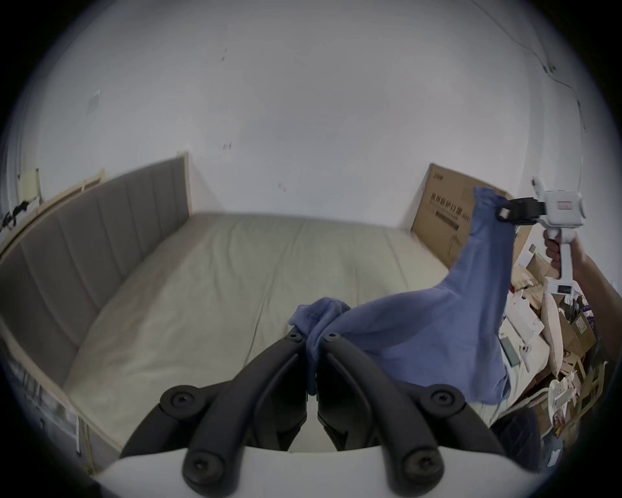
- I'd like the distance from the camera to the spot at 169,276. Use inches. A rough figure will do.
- Looks like 21 in.
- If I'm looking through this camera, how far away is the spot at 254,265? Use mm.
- It's roughly 648 mm from the lens.
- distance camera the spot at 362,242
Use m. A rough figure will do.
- Roughly 0.92 m from the viewpoint.
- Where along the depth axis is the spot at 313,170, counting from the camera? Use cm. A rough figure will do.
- About 97 cm from the camera.
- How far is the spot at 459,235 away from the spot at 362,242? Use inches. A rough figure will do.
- Approximately 21 in.
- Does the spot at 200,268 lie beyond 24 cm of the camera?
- yes
